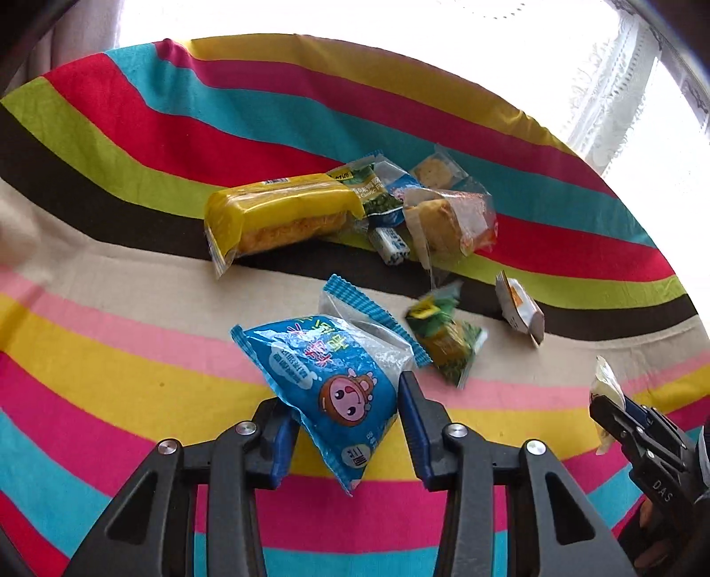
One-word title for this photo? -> Snacks
distance camera the green packet at 446,340
Give it in cm. Leave out the unit. -> 15.7
How far back from the lens is the yellow packet at 280,213 in cm? Leave out the unit. -> 16.8
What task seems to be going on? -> A gripper is picking up a blue packet with a cartoon face on it.
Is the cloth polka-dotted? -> No, it's striped.
